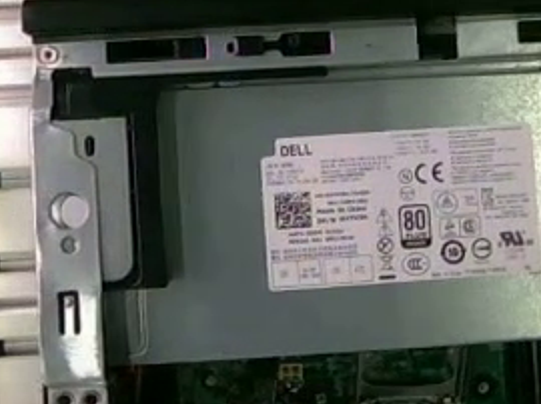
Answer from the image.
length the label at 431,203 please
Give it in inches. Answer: 3.0 inches
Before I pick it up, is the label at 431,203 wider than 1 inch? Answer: yep
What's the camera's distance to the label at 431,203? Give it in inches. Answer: 8.8 inches
